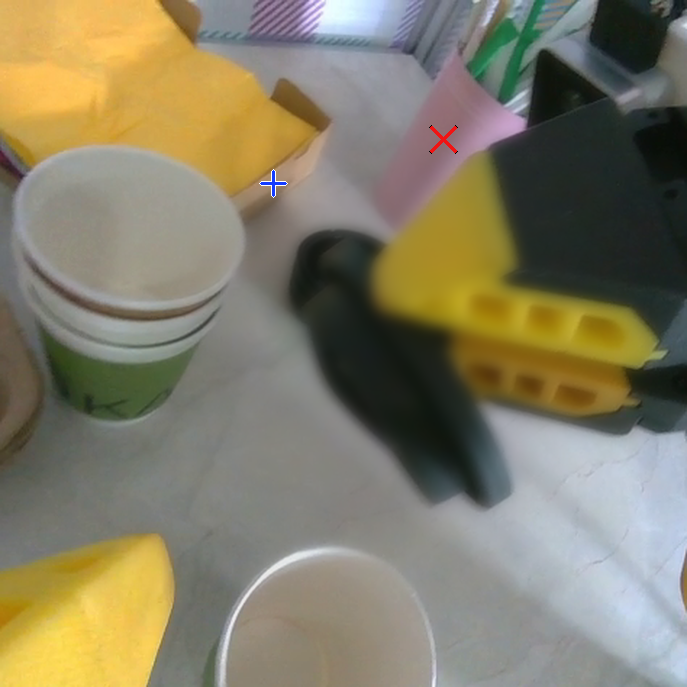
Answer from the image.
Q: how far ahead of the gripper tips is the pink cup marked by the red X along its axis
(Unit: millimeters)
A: Approximately 422 mm.
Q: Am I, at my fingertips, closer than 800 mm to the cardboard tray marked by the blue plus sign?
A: yes
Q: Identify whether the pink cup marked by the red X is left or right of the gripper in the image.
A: The pink cup marked by the red X? right.
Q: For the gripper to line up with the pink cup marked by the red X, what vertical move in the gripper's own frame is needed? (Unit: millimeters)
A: I'd say 23 mm up.
